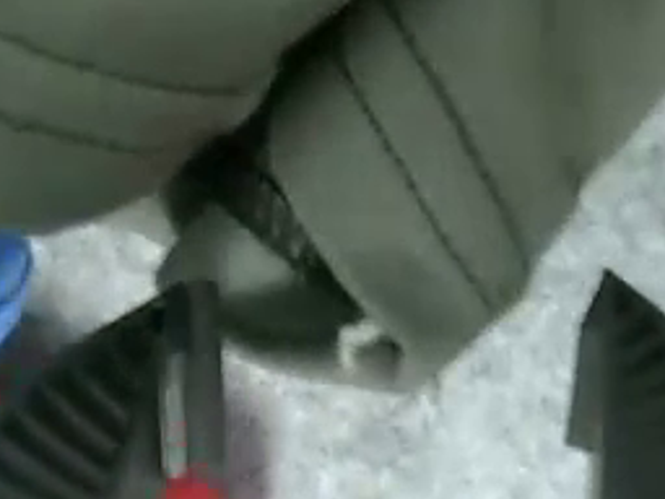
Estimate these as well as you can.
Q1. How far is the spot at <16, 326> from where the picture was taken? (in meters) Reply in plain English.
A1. The estimated depth of the spot at <16, 326> from the camera is 0.174 m.

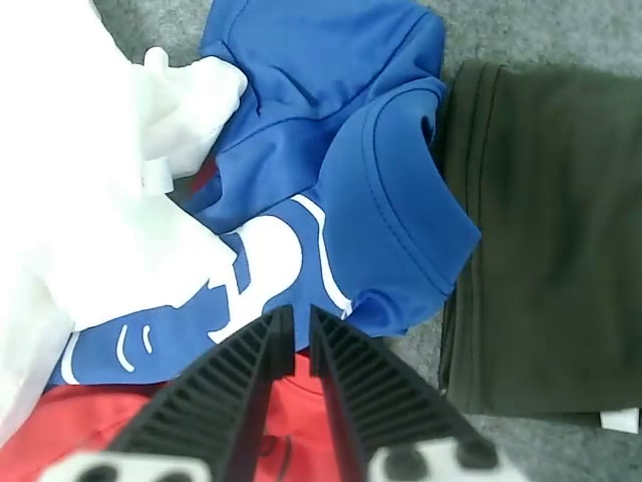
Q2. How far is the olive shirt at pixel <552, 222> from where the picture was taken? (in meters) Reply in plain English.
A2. The estimated depth of the olive shirt at pixel <552, 222> from the camera is 0.208 m.

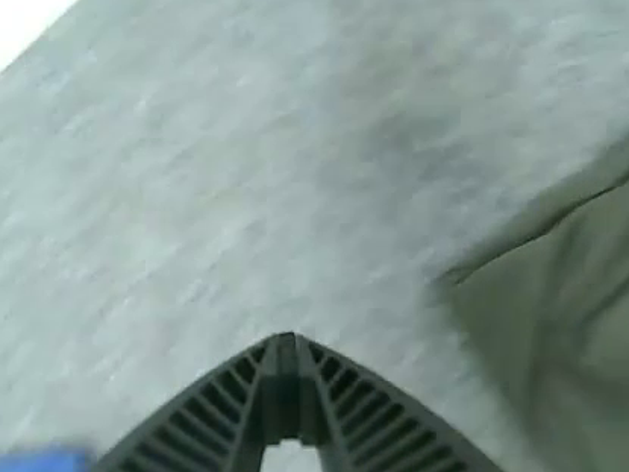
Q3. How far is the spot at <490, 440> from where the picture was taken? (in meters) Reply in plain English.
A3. The estimated depth of the spot at <490, 440> from the camera is 0.279 m.

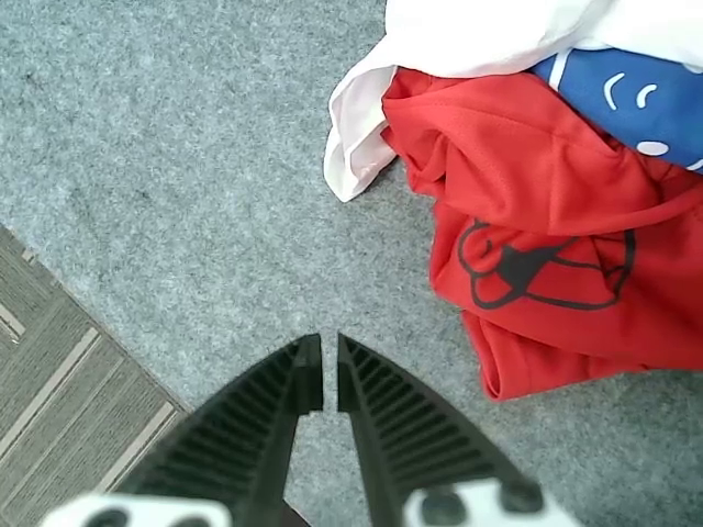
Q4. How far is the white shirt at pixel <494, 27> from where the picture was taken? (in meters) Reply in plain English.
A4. The estimated depth of the white shirt at pixel <494, 27> from the camera is 0.185 m.

